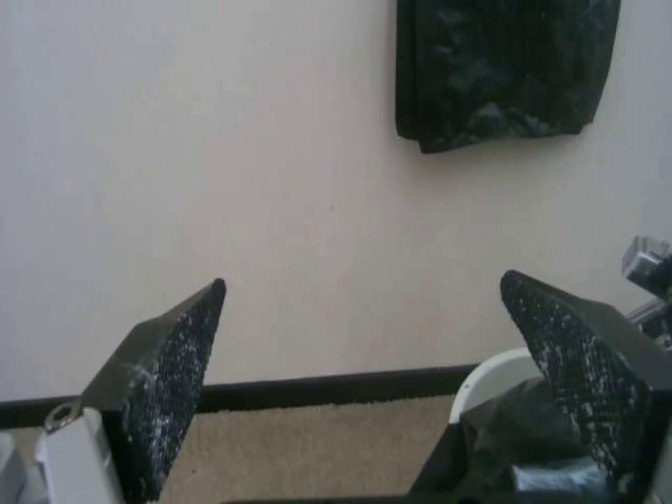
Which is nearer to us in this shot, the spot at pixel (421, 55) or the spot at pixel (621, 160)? The nearer to the camera, of the spot at pixel (421, 55) and the spot at pixel (621, 160), is the spot at pixel (421, 55).
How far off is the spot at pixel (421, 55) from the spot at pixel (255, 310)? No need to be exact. Measured point to point, the spot at pixel (255, 310) and the spot at pixel (421, 55) are 43 cm apart.
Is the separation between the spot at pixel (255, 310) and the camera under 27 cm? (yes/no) No.
